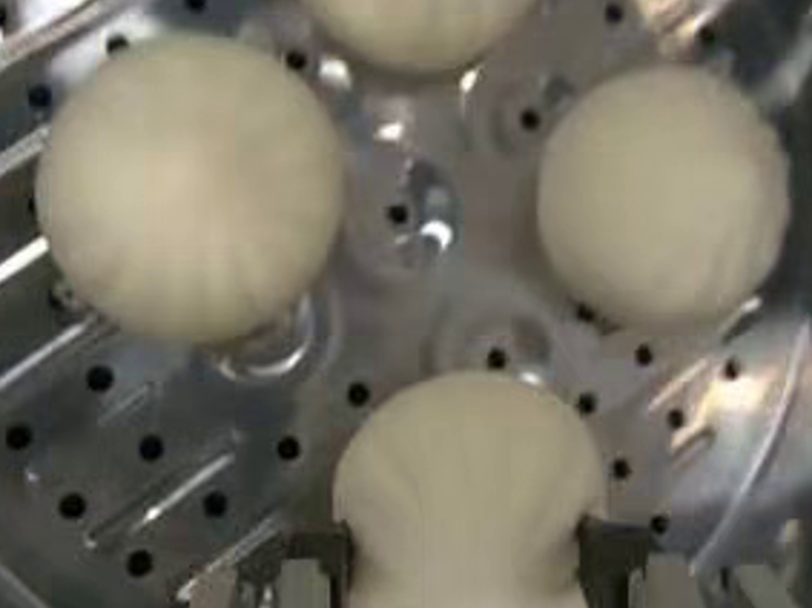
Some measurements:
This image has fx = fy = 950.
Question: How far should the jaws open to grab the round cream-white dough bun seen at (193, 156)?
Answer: 7.1 cm

